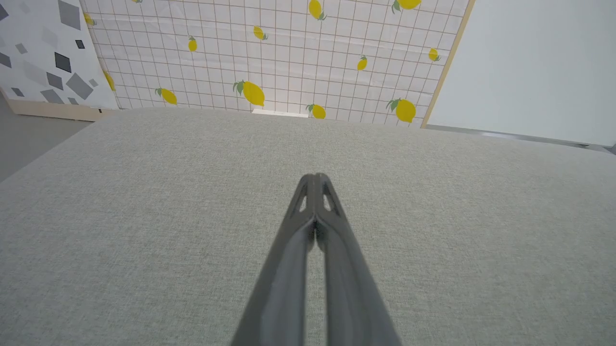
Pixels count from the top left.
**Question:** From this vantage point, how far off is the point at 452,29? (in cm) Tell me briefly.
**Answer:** About 73.0 cm from the camera.

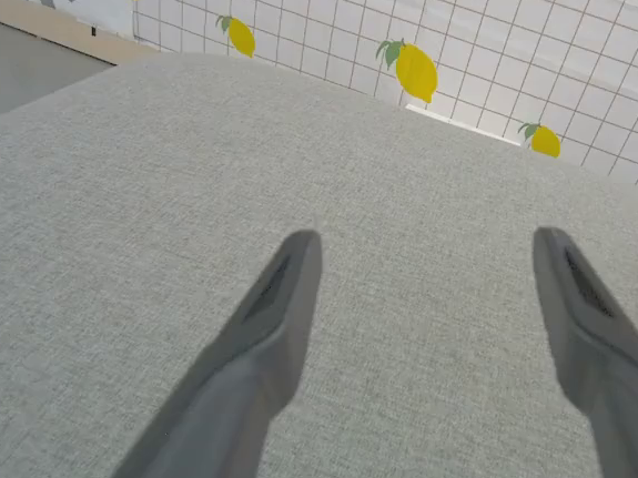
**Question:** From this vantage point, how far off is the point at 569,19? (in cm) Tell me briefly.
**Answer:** About 76.0 cm from the camera.

